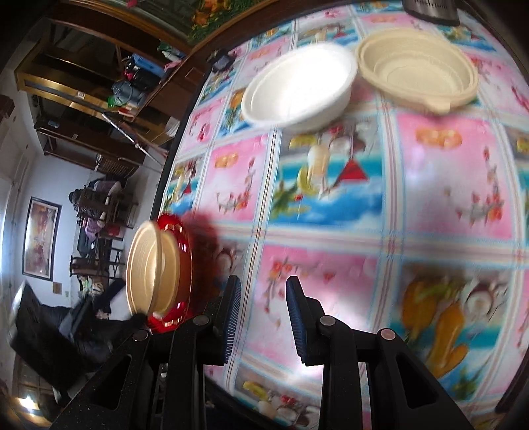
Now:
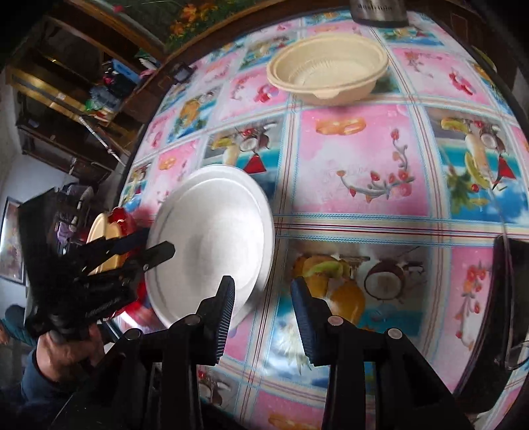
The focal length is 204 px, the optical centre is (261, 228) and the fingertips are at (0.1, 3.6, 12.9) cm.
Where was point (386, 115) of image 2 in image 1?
[476, 131]
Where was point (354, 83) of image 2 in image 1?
[460, 95]
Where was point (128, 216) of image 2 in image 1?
[180, 221]
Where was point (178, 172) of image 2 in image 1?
[244, 171]
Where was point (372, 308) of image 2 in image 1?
[468, 327]
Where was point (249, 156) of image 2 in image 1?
[344, 160]
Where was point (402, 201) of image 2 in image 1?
[496, 225]
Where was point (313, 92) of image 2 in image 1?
[425, 100]
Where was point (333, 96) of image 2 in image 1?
[444, 108]
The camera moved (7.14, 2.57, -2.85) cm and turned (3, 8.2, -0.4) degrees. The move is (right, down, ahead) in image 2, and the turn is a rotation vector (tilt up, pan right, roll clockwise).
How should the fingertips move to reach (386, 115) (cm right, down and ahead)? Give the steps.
In image 1: (476, 131)
Lens distortion: too large to triangulate
Depth ≈ 15.6 cm
Right of the camera ≈ 12.8 cm
Down from the camera ≈ -11.5 cm
From the fingertips = (right, down, depth) - fingertips = (12.8, -11.5, 15.6) - (0.1, 3.6, 12.9) = (12.7, -15.1, 2.7) cm
Would the fingertips close on that exact spot? no
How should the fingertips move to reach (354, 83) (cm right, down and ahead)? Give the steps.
In image 1: (460, 95)
Lens distortion: too large to triangulate
Depth ≈ 13.3 cm
Right of the camera ≈ 8.4 cm
Down from the camera ≈ -13.0 cm
From the fingertips = (right, down, depth) - fingertips = (8.4, -13.0, 13.3) - (0.1, 3.6, 12.9) = (8.3, -16.6, 0.4) cm
Would the fingertips close on that exact spot? no
